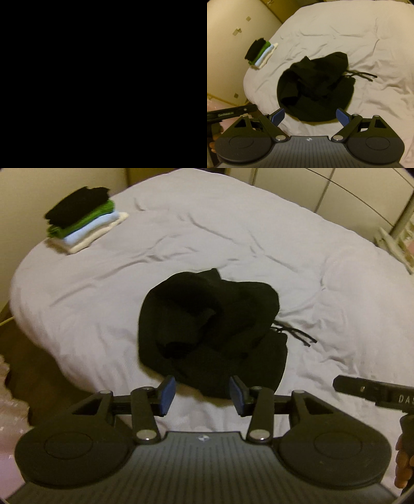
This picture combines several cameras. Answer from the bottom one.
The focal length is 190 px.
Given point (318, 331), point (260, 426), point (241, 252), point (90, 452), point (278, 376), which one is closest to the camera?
point (90, 452)

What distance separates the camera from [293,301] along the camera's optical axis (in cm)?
59.0

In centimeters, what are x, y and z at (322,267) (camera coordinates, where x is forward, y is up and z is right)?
(67.7, 28.0, 50.7)

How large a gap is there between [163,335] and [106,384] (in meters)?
0.197

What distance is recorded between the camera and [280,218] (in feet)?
2.727

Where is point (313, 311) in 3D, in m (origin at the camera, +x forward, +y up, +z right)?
(0.573, 0.071, 0.368)

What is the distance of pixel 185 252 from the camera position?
2.111 feet

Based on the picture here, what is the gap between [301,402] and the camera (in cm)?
8.0

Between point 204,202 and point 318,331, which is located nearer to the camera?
point 318,331

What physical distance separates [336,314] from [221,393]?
0.471 metres

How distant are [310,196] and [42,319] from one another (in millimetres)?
2330

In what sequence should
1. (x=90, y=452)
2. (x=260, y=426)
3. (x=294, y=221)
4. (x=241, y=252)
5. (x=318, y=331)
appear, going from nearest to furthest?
(x=90, y=452) < (x=260, y=426) < (x=318, y=331) < (x=241, y=252) < (x=294, y=221)

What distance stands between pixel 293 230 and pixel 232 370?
793mm

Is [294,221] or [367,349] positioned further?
[294,221]

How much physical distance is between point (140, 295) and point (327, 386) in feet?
1.982

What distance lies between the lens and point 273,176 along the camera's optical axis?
4.738 ft

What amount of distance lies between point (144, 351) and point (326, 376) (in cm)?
50.0

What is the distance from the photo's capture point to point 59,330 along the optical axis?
1.481 ft

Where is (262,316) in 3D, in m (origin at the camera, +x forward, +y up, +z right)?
(0.491, 0.040, 0.154)

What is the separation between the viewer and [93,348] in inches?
17.38

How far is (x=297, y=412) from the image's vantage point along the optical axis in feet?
0.240

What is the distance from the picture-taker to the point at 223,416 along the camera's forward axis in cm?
39.9

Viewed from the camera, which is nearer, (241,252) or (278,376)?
(278,376)
